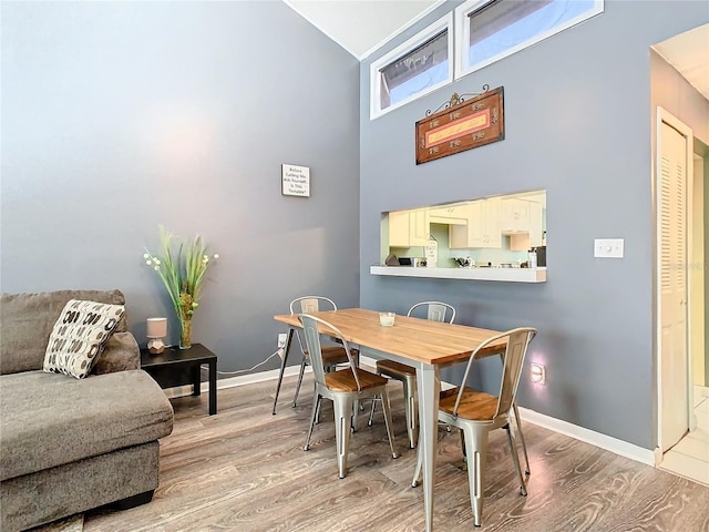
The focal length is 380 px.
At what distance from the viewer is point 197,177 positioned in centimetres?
342

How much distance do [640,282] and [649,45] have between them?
52.1 inches

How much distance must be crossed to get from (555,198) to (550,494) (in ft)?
5.80

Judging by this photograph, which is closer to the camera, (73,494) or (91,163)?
(73,494)

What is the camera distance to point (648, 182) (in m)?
2.17

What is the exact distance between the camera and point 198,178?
3.42 meters

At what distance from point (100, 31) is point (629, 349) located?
14.2 feet

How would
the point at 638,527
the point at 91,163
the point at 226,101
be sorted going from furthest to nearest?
the point at 226,101
the point at 91,163
the point at 638,527

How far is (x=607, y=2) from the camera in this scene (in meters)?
2.30

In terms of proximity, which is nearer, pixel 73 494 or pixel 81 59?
pixel 73 494

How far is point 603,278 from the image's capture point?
236 cm

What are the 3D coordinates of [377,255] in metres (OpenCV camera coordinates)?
(0.25, -0.12, 4.21)

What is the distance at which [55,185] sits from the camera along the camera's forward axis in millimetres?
2848

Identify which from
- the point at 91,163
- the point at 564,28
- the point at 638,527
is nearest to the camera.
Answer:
the point at 638,527

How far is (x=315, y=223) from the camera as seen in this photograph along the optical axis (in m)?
4.11

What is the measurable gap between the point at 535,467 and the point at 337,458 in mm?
1110

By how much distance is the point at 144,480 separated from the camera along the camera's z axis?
1.82m

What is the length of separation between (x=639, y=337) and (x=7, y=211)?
13.7 ft

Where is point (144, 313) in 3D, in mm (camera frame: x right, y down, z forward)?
(-1745, 391, 3191)

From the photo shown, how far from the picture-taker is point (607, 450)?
2.31 meters

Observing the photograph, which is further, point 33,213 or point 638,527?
point 33,213

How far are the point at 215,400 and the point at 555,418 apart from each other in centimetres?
245

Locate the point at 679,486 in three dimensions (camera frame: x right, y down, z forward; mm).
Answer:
(1654, 1119, 1953)
